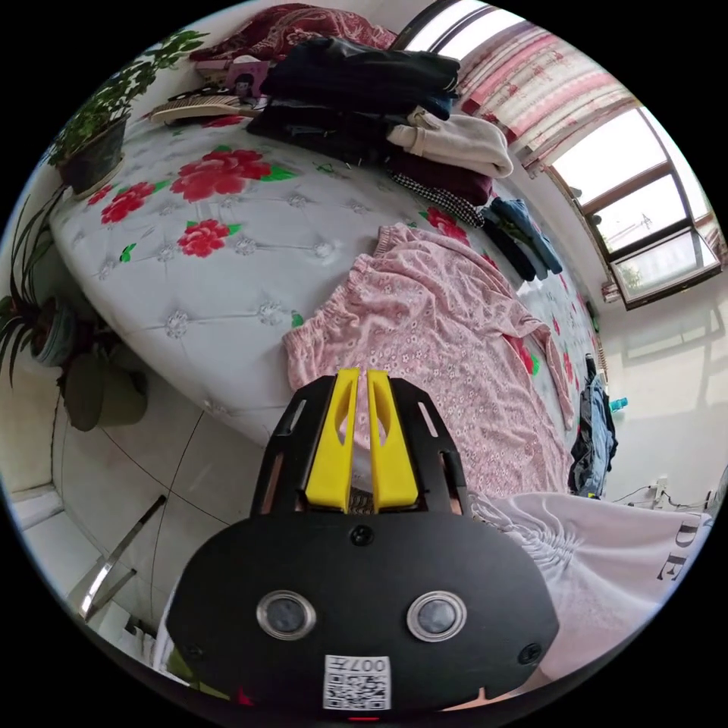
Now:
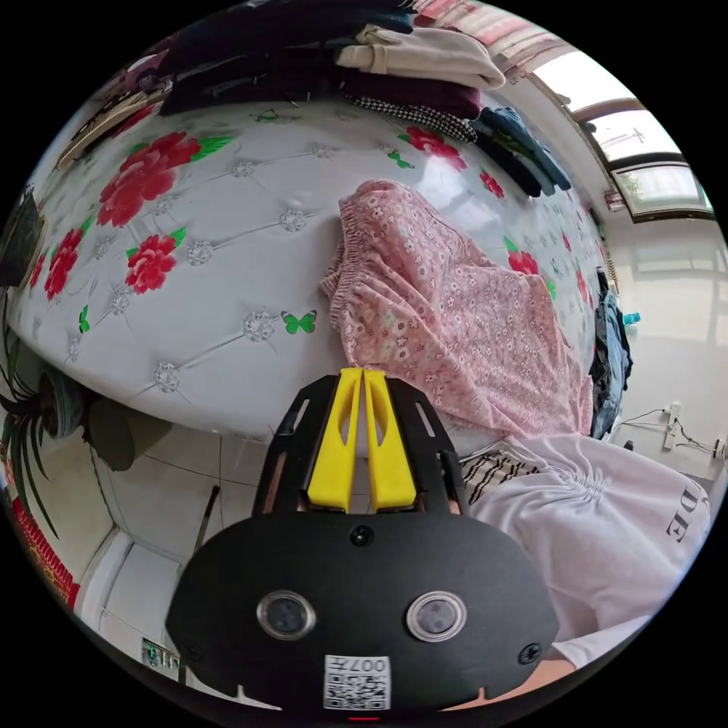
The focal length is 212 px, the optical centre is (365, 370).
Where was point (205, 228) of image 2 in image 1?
[255, 231]
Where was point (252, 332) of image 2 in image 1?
[264, 316]
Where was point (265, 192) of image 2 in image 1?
[308, 224]
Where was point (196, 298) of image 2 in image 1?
[230, 276]
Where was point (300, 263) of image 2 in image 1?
[318, 281]
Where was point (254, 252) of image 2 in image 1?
[286, 262]
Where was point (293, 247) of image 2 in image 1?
[317, 269]
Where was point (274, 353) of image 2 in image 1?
[275, 338]
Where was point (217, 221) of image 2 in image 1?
[266, 230]
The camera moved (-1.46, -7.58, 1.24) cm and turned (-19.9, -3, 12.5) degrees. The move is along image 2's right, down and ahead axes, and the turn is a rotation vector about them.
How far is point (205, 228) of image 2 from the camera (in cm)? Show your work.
Match in image 1: (255, 231)
Lens distortion: too large to triangulate
Depth by eye ≈ 16.9 cm
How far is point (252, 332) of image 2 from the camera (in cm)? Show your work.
Match in image 1: (264, 316)
Lens distortion: too large to triangulate
Depth by eye ≈ 19.7 cm
